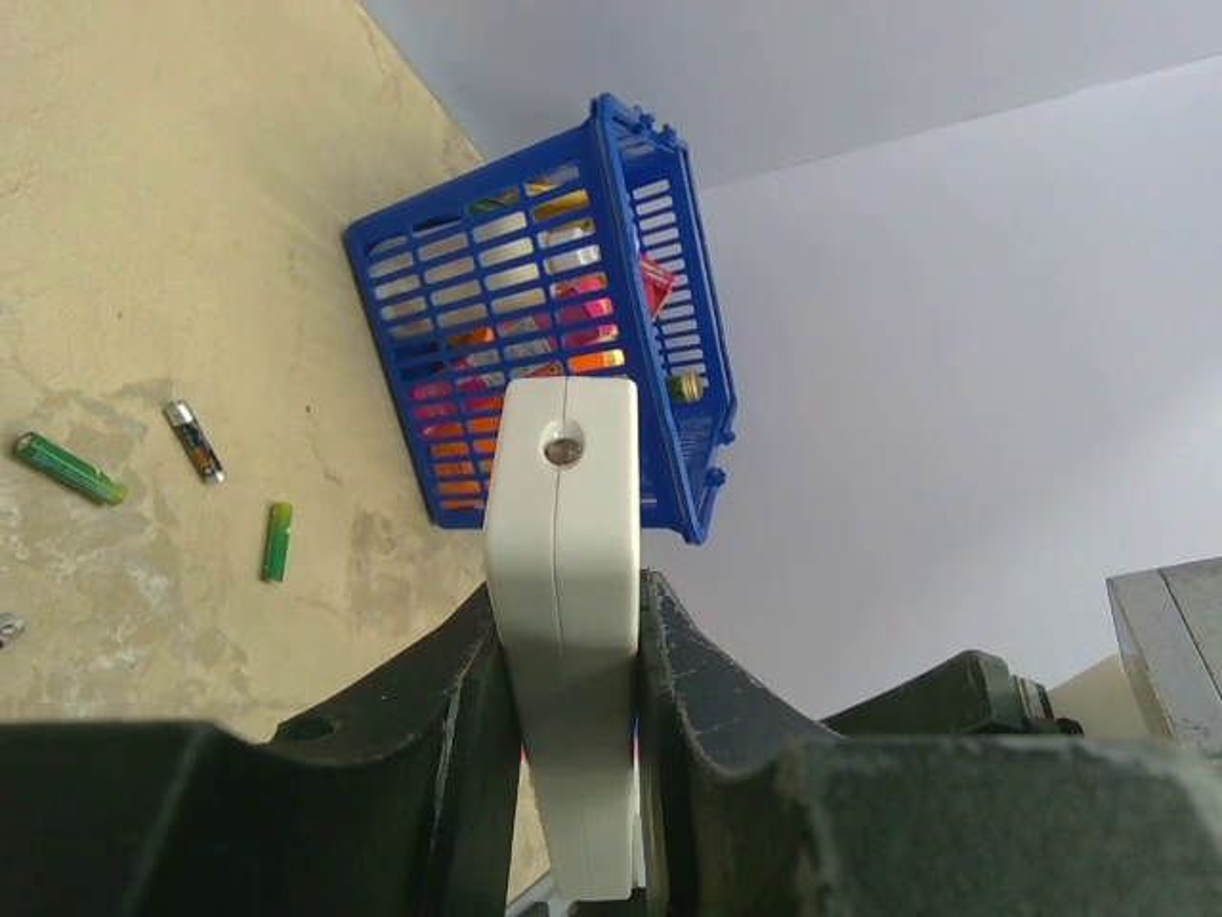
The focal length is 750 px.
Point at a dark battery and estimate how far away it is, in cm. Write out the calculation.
Position in the image: (180, 415)
Opposite edges: (172, 400), (217, 482)
Size in the image = sqrt((217 - 172)^2 + (482 - 400)^2) = 94 px
True size ≈ 4.4 cm
Distance from the camera = focal length * true size / size in the image = 750 * 4.4 / 94 = 35.1 cm
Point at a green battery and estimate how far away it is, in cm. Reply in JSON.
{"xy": [35, 449], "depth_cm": 28.0}
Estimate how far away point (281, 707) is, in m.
0.391
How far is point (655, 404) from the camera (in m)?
0.462
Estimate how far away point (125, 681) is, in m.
0.309
